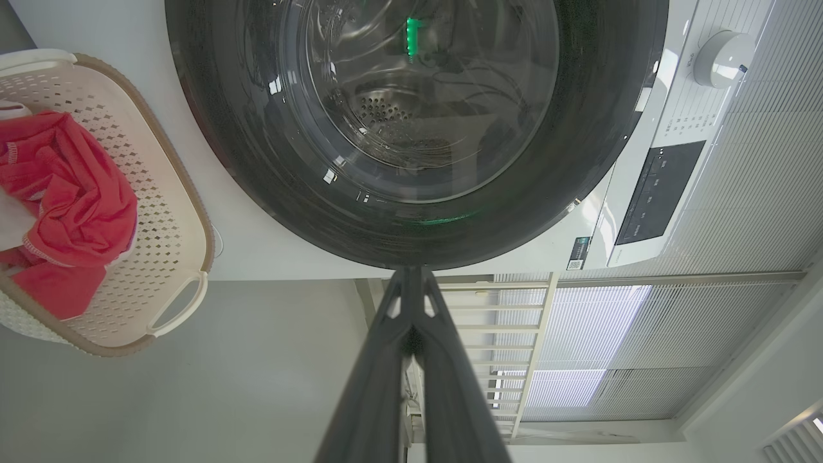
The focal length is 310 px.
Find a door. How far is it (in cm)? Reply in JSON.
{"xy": [578, 161], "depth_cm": 37.1}
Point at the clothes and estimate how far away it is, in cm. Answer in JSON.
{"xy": [71, 205], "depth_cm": 30.0}
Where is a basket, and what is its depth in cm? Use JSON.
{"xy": [186, 212], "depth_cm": 46.1}
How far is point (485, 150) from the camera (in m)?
0.412
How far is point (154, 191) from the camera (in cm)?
44.1
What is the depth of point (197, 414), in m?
0.623
